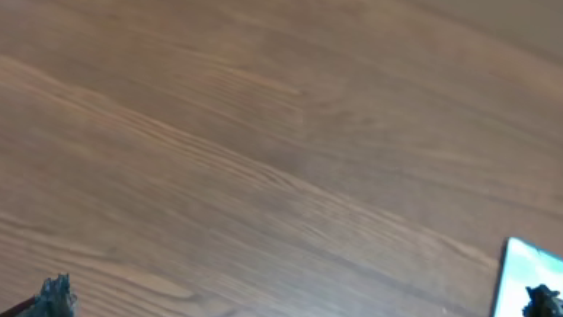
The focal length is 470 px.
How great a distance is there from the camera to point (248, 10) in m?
0.664

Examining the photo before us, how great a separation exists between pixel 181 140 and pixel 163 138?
19 mm

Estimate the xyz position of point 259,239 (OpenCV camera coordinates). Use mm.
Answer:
(-22, 84, 498)

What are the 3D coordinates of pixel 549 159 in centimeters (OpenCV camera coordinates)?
(35.7, 0.1, 61.2)

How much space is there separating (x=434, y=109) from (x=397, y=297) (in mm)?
265

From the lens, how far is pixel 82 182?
1.646 feet

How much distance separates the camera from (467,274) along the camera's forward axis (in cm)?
51.2

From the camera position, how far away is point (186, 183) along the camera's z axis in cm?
51.8

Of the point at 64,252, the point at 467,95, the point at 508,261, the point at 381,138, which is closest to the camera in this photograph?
the point at 64,252

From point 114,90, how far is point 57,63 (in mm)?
79

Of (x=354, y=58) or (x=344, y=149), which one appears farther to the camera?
(x=354, y=58)

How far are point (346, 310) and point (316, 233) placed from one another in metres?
0.086

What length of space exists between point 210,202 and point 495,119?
401mm

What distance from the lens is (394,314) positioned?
47.8cm

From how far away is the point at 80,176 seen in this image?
0.504 meters

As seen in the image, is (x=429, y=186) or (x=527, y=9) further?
(x=527, y=9)

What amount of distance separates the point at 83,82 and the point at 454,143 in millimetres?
463

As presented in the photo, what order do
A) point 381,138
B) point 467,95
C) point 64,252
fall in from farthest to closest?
point 467,95 → point 381,138 → point 64,252

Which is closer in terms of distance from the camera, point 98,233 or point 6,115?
point 98,233

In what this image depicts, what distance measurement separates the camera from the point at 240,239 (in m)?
0.495

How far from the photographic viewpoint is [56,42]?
587 mm

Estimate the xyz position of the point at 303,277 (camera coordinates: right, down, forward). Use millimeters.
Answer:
(23, 121, 485)

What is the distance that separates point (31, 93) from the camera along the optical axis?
1.792 ft
